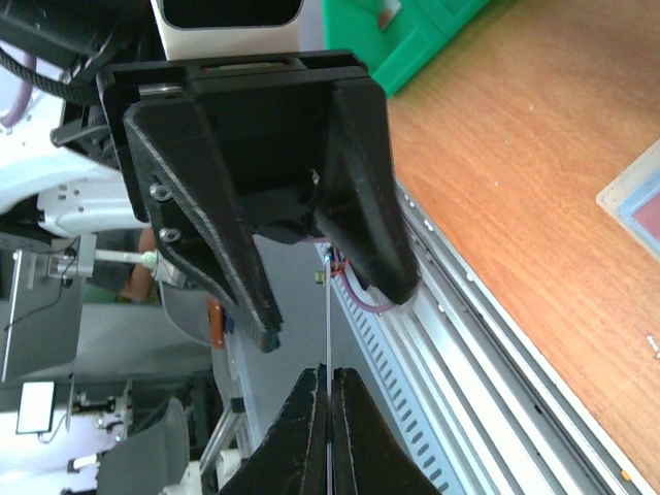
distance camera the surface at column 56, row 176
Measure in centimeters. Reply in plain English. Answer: From where the picture was taken, the surface at column 56, row 176 is about 30 centimeters away.
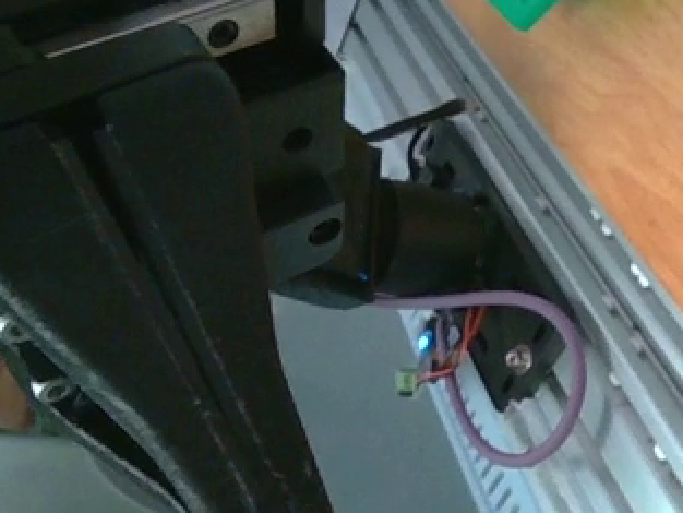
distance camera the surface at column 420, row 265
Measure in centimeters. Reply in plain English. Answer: From where the picture was taken, the surface at column 420, row 265 is about 45 centimeters away.
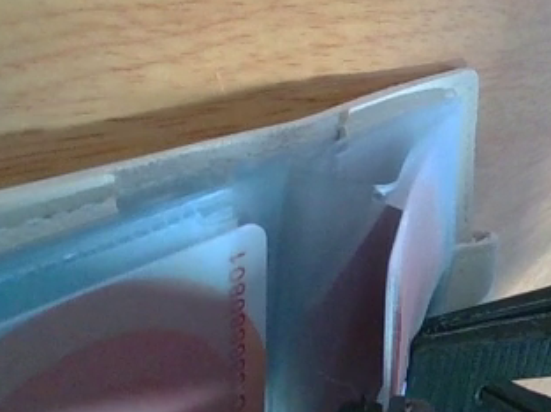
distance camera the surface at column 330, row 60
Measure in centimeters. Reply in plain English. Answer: From where the picture was taken, the surface at column 330, row 60 is about 11 centimeters away.
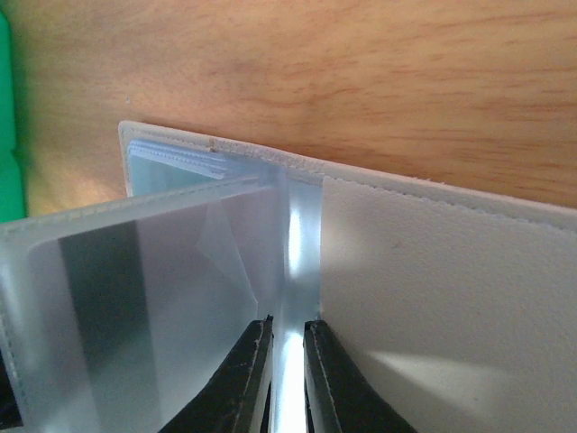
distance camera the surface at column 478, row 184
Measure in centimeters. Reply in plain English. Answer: From where the picture was taken, the surface at column 478, row 184 is about 6 centimeters away.
